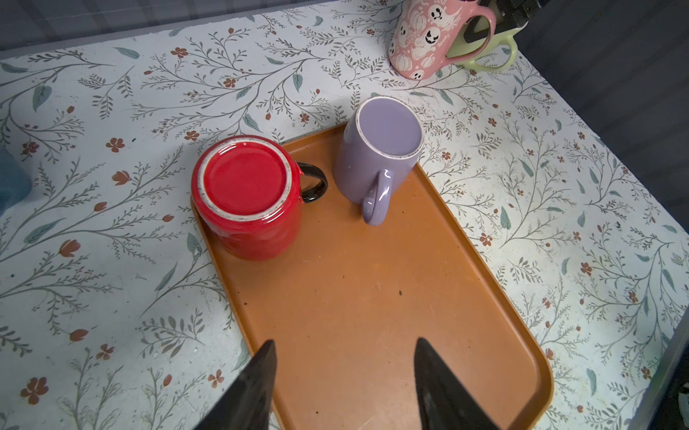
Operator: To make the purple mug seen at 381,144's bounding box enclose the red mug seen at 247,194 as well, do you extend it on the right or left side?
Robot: left
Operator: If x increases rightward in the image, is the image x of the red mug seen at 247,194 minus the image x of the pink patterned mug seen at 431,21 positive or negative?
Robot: negative
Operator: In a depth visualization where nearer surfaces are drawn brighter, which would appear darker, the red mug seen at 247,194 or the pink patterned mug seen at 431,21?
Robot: the pink patterned mug
